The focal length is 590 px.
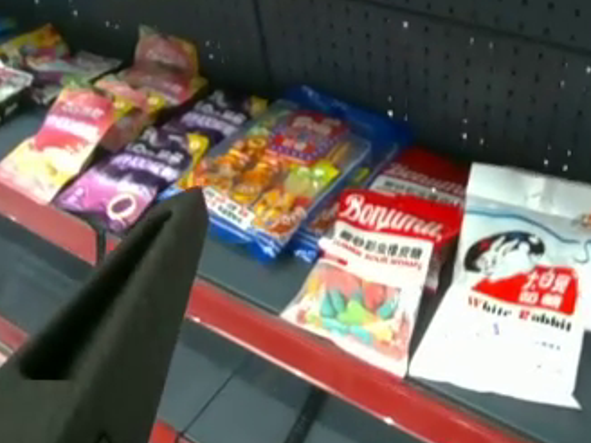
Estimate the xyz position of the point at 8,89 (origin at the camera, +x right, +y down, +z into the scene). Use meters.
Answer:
(-0.374, -0.175, 0.855)

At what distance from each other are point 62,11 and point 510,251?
0.827 m

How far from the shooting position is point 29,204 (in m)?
0.743

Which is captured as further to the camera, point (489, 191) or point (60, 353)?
point (489, 191)

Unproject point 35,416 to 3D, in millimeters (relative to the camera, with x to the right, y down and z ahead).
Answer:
(-32, 25, 80)

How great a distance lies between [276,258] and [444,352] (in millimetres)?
201

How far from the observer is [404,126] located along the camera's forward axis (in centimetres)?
70.4

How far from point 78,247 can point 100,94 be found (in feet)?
0.705

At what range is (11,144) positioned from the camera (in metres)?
0.823

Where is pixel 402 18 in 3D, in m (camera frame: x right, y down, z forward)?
(0.115, -0.214, 0.618)

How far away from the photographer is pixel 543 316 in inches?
18.50

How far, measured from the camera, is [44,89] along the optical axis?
89.0 centimetres

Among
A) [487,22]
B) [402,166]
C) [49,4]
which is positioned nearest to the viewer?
[487,22]

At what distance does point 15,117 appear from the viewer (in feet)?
2.854

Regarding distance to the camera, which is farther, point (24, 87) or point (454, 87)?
point (24, 87)

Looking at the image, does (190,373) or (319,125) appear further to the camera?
(190,373)

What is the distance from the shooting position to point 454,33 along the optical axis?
0.591 meters

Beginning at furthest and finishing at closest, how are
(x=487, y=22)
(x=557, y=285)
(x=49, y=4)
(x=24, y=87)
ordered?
(x=49, y=4) > (x=24, y=87) > (x=487, y=22) > (x=557, y=285)

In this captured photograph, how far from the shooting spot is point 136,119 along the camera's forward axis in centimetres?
78.4

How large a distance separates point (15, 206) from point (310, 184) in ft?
1.213

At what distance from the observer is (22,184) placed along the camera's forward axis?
75.2 centimetres

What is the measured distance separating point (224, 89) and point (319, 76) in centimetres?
15.5

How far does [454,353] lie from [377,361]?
67 mm
